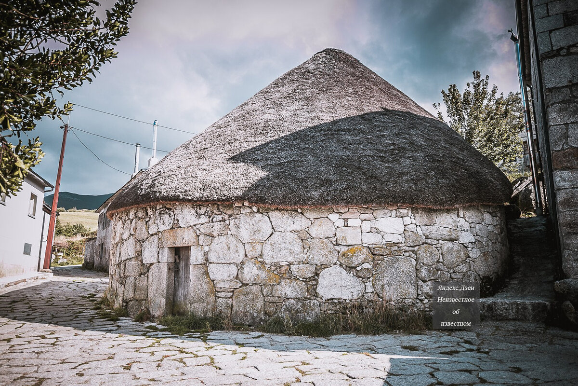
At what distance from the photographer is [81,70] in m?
2.90

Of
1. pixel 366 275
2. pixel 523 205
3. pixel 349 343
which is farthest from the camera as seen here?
pixel 523 205

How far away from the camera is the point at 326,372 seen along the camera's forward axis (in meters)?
3.08

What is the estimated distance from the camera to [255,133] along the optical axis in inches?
264

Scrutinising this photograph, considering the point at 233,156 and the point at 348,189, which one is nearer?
the point at 348,189

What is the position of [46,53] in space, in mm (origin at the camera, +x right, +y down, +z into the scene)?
(-1872, -1075, 2711)

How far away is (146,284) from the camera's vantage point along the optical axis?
5812mm

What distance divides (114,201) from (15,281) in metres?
6.24

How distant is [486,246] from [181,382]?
492 cm

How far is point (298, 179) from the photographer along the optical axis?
17.5 feet

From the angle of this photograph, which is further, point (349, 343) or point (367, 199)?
point (367, 199)

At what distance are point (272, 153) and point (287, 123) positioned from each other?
116cm

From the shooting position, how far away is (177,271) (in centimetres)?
573

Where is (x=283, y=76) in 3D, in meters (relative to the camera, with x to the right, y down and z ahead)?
(-0.13, -3.02, 9.09)

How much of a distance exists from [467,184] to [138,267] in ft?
18.3

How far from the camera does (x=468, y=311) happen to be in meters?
4.97

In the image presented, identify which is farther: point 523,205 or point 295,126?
point 523,205

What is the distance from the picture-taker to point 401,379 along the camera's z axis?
2.87 m

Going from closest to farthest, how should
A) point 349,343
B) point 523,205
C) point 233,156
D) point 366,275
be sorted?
point 349,343 → point 366,275 → point 233,156 → point 523,205

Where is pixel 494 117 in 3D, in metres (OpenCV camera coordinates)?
(7.19, -2.65, 12.23)

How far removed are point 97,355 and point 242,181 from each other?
2841 mm

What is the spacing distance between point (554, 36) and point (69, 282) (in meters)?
12.7

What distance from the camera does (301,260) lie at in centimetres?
511
